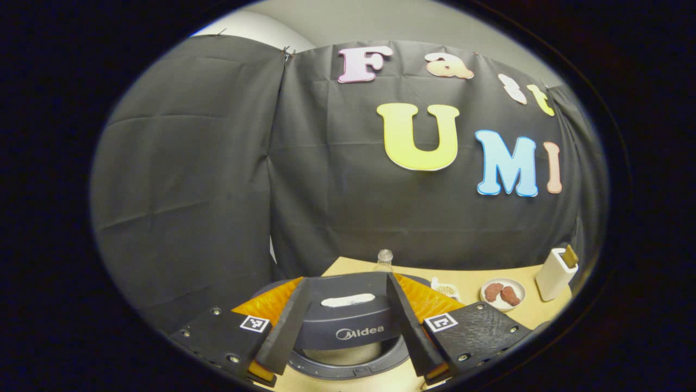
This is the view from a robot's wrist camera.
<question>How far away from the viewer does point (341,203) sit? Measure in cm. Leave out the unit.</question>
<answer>75.2</answer>
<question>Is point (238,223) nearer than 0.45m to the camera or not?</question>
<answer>no</answer>
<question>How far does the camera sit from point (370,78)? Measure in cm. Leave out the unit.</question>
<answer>65.7</answer>
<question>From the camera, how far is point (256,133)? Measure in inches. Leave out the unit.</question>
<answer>28.9</answer>
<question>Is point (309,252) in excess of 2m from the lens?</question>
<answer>no</answer>
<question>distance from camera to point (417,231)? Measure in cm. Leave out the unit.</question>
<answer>67.8</answer>
